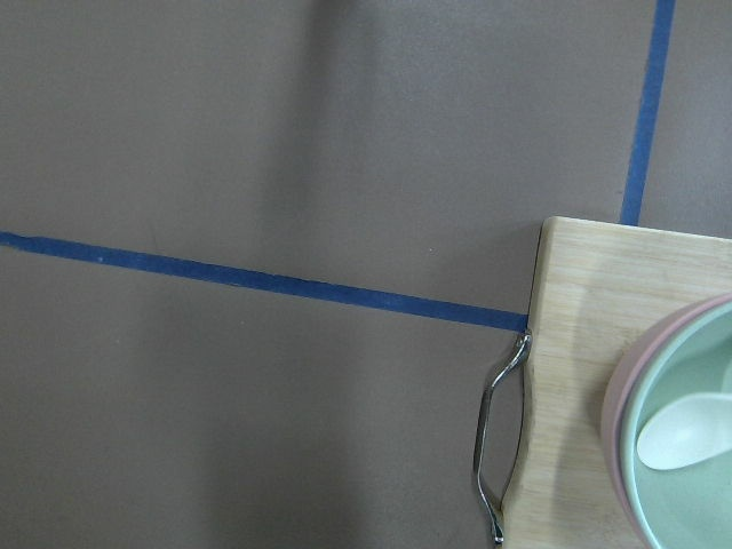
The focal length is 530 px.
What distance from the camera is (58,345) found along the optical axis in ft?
1.00

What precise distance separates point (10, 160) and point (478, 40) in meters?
0.27

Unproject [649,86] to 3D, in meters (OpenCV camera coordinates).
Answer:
(0.156, -0.103, 0.292)

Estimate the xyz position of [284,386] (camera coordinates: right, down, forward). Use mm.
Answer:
(-47, 64, 300)

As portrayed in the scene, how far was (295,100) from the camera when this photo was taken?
297mm

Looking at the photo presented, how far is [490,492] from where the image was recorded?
297mm

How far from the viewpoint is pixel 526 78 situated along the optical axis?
0.29 metres

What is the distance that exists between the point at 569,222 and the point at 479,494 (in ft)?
0.52

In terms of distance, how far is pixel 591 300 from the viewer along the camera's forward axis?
0.28m

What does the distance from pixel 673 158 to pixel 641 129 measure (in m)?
0.02

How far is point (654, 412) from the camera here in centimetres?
25.3

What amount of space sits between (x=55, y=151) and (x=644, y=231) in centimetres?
32.9

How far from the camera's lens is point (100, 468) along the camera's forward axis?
304mm

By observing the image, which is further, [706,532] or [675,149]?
[675,149]

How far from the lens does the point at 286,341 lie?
300mm

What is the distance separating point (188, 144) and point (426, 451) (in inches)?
8.64

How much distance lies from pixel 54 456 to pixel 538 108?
34.0cm

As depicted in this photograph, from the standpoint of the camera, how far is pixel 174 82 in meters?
0.30

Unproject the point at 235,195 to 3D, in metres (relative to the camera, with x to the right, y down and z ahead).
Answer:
(-0.075, -0.044, 0.299)

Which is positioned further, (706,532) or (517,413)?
(517,413)

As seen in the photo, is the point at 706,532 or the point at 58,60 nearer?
the point at 706,532
